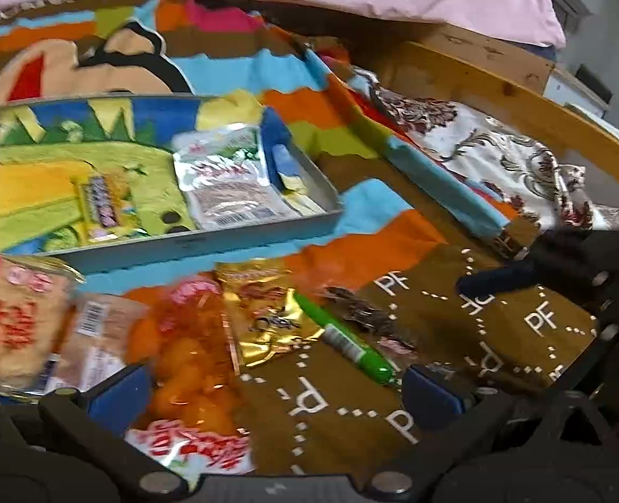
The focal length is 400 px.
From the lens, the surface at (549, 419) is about 2.9 inches away.
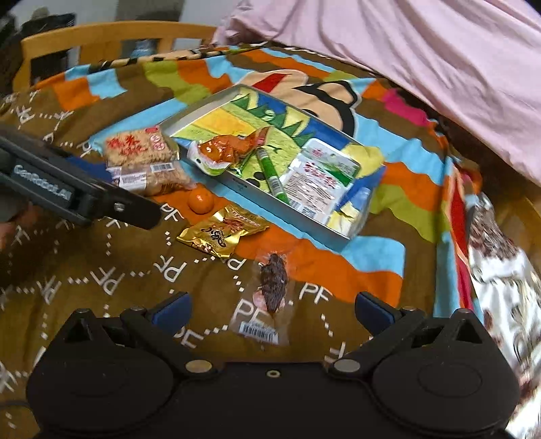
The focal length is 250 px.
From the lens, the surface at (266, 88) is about 20.2 inches away.
